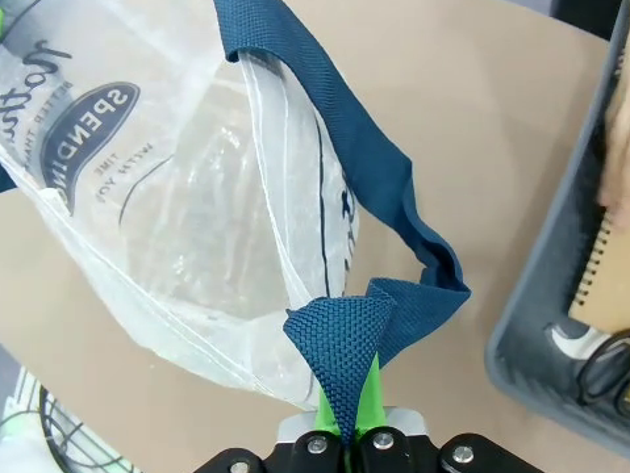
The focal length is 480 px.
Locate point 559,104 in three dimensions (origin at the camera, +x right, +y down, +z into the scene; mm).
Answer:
(227, -127, 394)

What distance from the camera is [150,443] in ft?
1.493

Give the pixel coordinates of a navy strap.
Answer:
(376, 171)

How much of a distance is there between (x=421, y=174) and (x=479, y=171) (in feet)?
0.173

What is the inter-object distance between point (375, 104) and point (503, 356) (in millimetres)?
260

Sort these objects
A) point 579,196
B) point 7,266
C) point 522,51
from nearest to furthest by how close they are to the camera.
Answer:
1. point 579,196
2. point 522,51
3. point 7,266

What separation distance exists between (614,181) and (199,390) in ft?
1.358

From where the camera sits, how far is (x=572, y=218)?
364 millimetres

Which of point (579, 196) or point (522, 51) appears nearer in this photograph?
point (579, 196)

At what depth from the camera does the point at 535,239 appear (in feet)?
1.249

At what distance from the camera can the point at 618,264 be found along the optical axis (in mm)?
324

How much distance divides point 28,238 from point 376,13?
0.513m

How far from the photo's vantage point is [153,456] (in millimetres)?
452

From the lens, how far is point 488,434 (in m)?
0.360

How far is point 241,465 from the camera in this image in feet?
0.308

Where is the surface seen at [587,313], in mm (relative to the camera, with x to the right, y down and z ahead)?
(219, 59, 336)

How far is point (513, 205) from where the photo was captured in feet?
1.284

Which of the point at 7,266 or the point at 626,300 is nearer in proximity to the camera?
the point at 626,300
